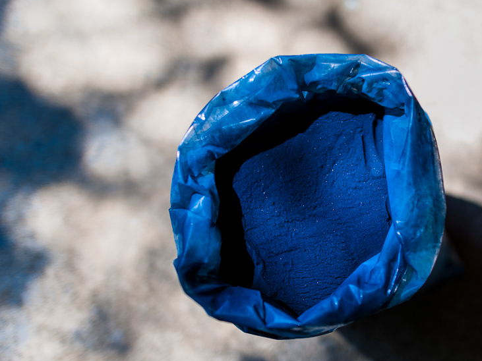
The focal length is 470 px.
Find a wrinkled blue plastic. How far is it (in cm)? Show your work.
Location: (401, 182)
Edge pixels: (181, 281), (426, 117)
Span in pixels = √((426 − 181)² + (281 − 117)²) = 295 px
Actual span ≈ 13.0 cm
Depth = focal length × actual span / span in pixels = 470 × 13.0 / 295 = 20.7 cm
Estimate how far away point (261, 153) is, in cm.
23.2
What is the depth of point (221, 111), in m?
0.218
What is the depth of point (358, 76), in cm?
21.0
